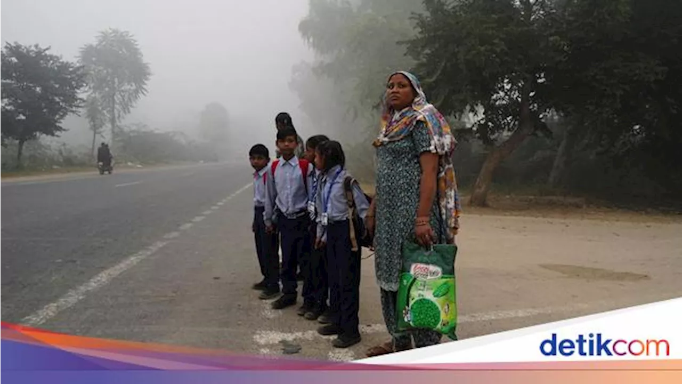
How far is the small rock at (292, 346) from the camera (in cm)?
350.0
